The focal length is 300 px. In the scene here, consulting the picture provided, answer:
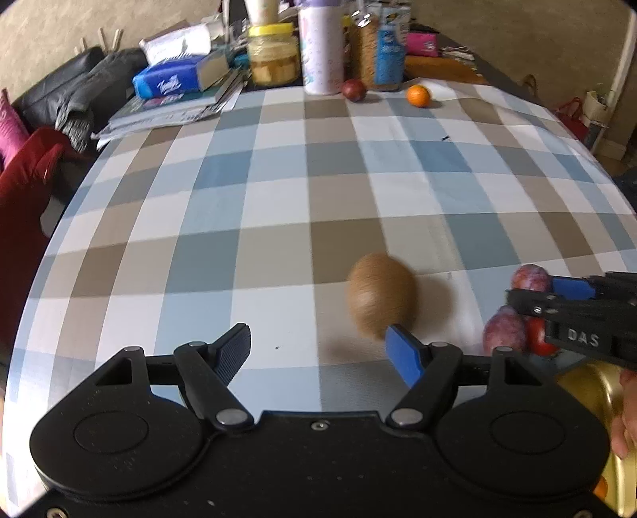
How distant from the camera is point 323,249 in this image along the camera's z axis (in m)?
0.249

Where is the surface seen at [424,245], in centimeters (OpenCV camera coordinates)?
(9.0, -1.3, 24.8)

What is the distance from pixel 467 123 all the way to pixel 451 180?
159 mm

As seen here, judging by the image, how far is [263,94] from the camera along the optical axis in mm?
440

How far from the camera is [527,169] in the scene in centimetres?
31.4

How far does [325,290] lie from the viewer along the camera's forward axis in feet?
0.744

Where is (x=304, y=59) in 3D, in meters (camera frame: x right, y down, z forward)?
(-0.026, -0.311, 0.385)

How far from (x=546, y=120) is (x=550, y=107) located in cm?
174.5

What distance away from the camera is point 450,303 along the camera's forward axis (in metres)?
0.216

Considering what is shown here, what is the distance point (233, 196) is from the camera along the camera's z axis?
29.2cm

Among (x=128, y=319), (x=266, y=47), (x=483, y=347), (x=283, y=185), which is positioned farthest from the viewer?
(x=266, y=47)

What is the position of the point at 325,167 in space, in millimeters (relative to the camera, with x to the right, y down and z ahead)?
(4, -100, 312)

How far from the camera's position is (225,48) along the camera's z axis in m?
0.487

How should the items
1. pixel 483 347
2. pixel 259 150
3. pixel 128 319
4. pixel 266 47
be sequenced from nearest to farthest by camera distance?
pixel 483 347, pixel 128 319, pixel 259 150, pixel 266 47

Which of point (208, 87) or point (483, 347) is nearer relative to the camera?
point (483, 347)

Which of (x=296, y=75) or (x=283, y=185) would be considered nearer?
(x=283, y=185)

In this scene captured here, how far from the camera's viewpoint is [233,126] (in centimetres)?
37.9

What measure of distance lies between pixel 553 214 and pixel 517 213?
0.061 meters

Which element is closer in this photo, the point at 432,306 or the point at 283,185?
the point at 432,306

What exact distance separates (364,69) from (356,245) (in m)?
0.333

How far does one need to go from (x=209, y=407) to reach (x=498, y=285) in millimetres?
240

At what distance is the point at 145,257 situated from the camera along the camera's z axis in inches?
9.94

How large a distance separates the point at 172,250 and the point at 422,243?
0.752ft
